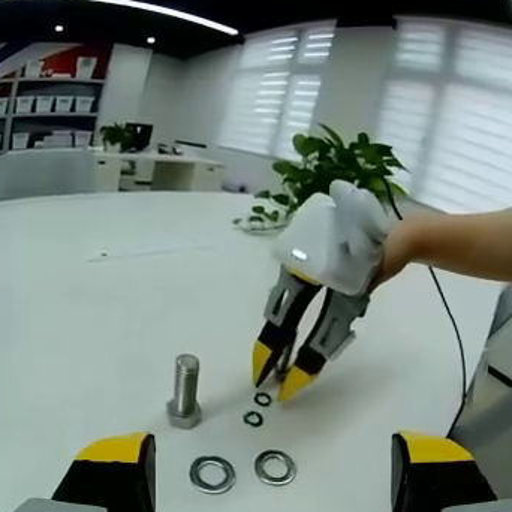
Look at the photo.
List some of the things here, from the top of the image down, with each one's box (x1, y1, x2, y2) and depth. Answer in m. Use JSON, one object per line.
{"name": "white window blind", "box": [219, 24, 334, 157], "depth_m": 2.952}
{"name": "white storage bin", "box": [73, 96, 94, 114], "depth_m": 3.228}
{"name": "black computer monitor", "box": [123, 123, 153, 153], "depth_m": 2.852}
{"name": "green potted plant", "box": [99, 123, 130, 151], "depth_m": 2.641}
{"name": "green potted plant", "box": [234, 124, 407, 231], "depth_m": 0.834}
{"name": "white storage bin", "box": [73, 130, 91, 148], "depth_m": 3.511}

